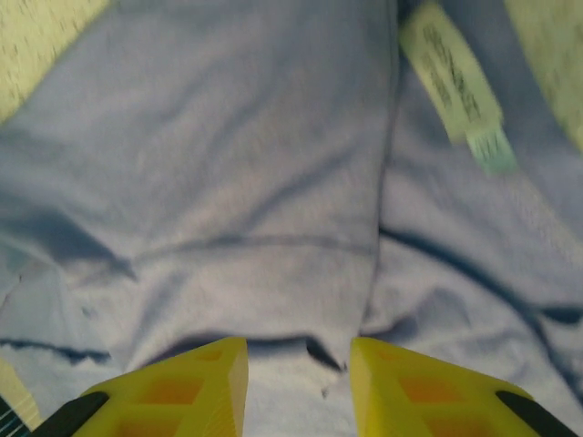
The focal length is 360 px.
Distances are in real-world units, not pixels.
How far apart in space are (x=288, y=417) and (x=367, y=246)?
0.487 feet

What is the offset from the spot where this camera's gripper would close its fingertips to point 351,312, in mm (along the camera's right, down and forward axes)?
(24, 5, 63)

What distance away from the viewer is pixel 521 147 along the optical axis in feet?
0.357

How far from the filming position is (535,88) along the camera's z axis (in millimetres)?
101

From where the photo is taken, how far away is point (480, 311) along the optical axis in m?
0.137

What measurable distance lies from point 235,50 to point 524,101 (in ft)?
0.332

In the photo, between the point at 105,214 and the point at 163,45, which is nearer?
the point at 163,45

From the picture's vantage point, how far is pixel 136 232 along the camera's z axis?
7.76 inches

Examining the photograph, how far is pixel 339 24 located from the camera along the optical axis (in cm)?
11.6

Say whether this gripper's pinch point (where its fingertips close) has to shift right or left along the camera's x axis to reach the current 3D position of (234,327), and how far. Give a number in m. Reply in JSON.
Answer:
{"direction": "left", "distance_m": 0.031}

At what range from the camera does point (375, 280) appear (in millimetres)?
154

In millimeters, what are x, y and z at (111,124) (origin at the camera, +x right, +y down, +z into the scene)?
(-96, -52, 187)

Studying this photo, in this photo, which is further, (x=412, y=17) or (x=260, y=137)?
(x=260, y=137)

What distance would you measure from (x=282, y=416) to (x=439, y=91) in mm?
215

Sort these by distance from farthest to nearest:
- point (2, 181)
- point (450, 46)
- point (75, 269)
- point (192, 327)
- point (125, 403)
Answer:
point (2, 181)
point (75, 269)
point (192, 327)
point (450, 46)
point (125, 403)

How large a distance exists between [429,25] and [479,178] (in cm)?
5.1

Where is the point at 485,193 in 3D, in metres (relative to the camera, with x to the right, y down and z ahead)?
(0.065, -0.010, 0.119)

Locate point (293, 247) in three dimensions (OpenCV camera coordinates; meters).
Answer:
(0.000, 0.011, 0.157)

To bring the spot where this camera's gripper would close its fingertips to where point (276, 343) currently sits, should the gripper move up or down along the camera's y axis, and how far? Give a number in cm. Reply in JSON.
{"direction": "down", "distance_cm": 2.6}

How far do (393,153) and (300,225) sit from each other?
51 millimetres

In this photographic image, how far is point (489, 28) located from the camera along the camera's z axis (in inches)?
3.92

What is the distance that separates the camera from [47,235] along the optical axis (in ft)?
0.743

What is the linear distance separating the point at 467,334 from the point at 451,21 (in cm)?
11.5

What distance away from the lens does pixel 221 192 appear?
16.8 cm

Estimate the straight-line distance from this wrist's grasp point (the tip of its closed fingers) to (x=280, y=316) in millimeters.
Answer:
76

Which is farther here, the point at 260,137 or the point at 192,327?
the point at 192,327

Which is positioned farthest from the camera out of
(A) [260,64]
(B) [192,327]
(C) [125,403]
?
(B) [192,327]
